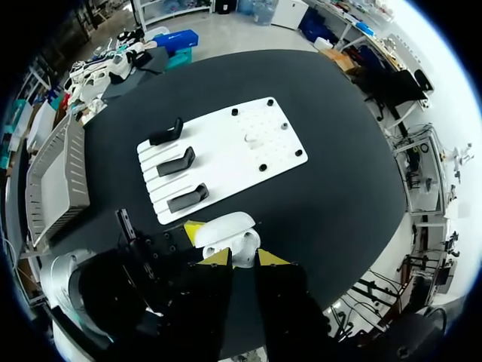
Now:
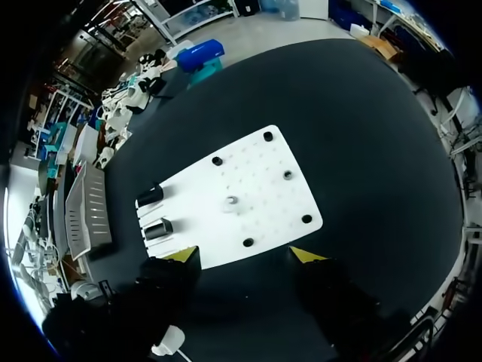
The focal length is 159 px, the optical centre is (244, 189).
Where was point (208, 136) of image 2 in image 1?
[222, 96]
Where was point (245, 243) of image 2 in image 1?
[260, 168]
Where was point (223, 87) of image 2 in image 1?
[230, 66]
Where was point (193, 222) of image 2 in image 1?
[212, 155]
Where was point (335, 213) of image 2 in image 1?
[313, 153]
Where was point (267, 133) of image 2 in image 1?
[270, 100]
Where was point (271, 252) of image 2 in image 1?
[277, 177]
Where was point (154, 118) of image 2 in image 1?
[160, 78]
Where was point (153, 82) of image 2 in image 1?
[140, 55]
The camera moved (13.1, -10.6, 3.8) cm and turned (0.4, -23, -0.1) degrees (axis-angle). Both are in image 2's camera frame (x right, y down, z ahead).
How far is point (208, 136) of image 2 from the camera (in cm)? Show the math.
Same point in image 1: (222, 96)
Lens distortion: too large to triangulate
Depth by eye ≈ 25.1 cm
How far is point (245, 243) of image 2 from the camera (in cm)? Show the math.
Same point in image 1: (260, 168)
Lens distortion: small
With the camera's turn undone = (260, 168) rotated by (-0.4, 23, 0.1) degrees = (331, 166)
Shift in x = 331 - 245 = 86 px
Pixels from centre = 331 - 244 = 87 px
Depth = (focal length × move right - pixels from centre × move ahead) / shift = (159 × 13.1 - 87 × 3.8) / 86 = (2082.9 - 330.6) / 86 = 1752.3 / 86 = 20.4 cm
